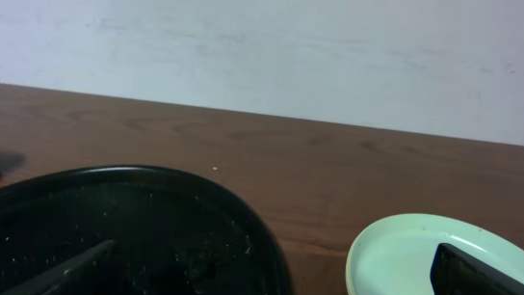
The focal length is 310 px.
Along the gripper's pointing direction, the plate at (393, 249) lies ahead of the fingertips by 18 cm.
The horizontal offset in the image from the tool tip to the plate at (393, 249) is 12 cm to the right.
